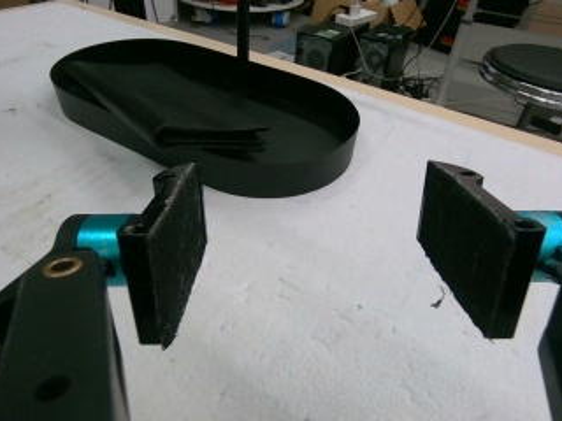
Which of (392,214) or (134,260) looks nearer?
(134,260)

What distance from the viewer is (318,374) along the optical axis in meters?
0.18

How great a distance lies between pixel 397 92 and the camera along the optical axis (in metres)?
1.86

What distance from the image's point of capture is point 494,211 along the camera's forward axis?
0.258 ft

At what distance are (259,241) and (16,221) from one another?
152 millimetres

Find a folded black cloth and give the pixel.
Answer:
[176,114]

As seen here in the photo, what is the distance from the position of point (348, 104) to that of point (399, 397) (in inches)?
9.26

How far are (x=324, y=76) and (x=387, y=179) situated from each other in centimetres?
24.3

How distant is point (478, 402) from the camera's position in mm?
171

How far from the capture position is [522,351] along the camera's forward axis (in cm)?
19.1

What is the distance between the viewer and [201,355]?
0.591 feet

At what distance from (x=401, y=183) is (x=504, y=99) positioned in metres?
2.11

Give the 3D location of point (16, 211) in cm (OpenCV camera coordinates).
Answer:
(-17.0, 0.1, 24.5)

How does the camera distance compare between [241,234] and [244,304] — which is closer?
[244,304]

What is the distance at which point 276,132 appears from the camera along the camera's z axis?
1.116 feet

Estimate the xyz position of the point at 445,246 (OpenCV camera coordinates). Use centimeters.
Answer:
(4.3, 0.9, 9.9)

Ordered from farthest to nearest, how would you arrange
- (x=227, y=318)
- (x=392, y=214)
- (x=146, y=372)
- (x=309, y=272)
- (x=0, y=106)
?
1. (x=0, y=106)
2. (x=392, y=214)
3. (x=309, y=272)
4. (x=227, y=318)
5. (x=146, y=372)

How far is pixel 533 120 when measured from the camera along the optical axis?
5.859ft
